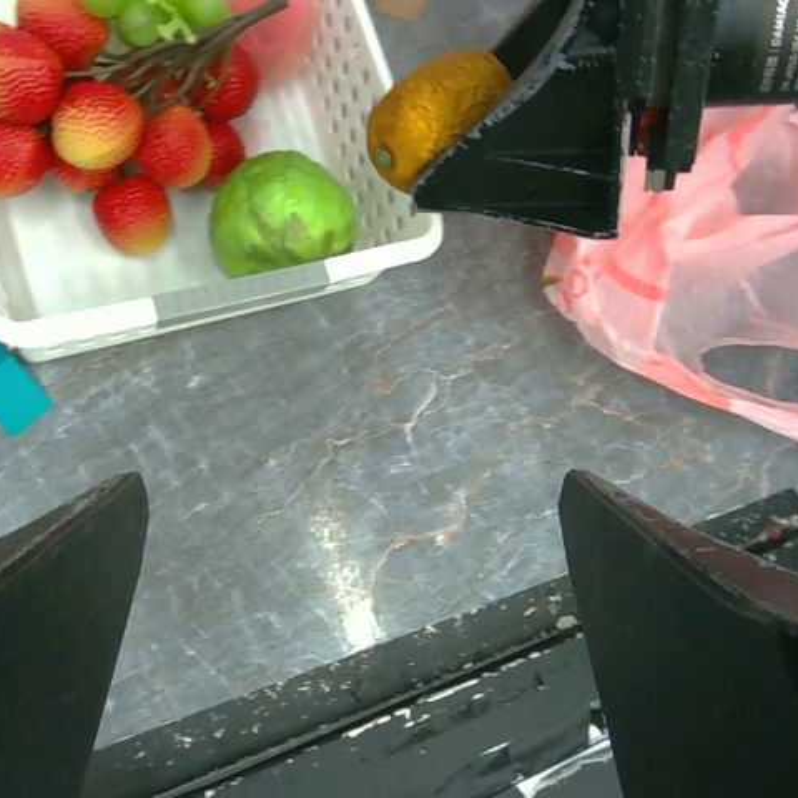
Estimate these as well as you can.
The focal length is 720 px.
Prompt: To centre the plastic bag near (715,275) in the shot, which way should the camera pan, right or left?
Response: right

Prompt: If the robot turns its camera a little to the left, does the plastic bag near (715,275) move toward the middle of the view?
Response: no

